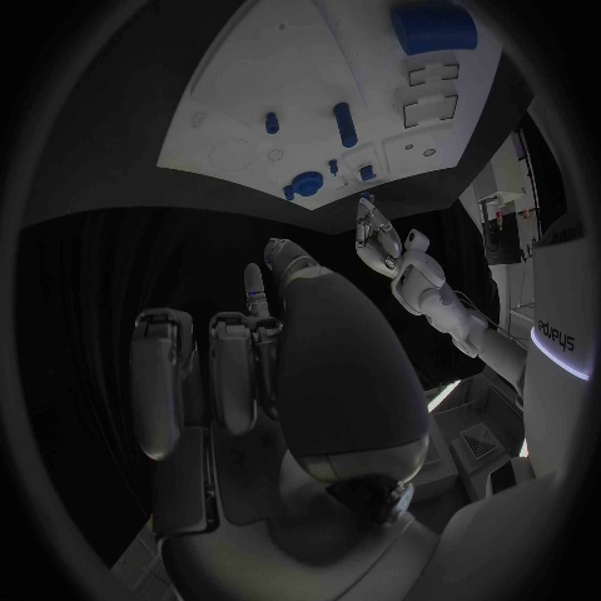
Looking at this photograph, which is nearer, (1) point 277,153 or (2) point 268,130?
(2) point 268,130

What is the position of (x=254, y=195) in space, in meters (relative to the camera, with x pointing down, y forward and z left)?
(-0.175, 0.322, 0.089)

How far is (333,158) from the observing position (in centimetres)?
23.7

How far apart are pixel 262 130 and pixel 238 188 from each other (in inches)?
5.99

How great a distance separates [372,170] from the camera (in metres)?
0.26

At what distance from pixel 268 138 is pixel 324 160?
12.2cm

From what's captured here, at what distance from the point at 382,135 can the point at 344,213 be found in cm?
37.8

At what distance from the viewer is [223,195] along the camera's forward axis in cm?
28.7

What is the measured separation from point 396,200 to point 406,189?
0.279 feet

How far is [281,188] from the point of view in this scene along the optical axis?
12.26 inches

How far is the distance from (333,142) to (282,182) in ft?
0.40

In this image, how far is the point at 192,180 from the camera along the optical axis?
209 millimetres

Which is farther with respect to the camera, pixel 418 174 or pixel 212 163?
pixel 418 174

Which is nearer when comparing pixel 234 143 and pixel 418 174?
pixel 234 143

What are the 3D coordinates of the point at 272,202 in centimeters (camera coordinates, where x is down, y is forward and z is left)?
(-18.8, 37.5, 6.0)

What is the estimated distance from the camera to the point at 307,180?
0.28m

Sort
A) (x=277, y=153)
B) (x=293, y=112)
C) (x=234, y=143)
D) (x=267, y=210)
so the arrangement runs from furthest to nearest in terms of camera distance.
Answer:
(x=267, y=210), (x=277, y=153), (x=234, y=143), (x=293, y=112)

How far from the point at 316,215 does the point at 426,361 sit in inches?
44.36

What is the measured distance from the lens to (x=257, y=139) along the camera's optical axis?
0.17 m

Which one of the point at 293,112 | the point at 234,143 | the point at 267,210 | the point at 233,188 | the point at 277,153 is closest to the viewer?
the point at 293,112

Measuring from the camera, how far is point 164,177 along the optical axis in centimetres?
17.4

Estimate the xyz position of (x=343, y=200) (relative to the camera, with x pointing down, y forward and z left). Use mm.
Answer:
(-225, 435, -133)

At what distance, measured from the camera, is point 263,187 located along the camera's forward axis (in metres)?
0.29
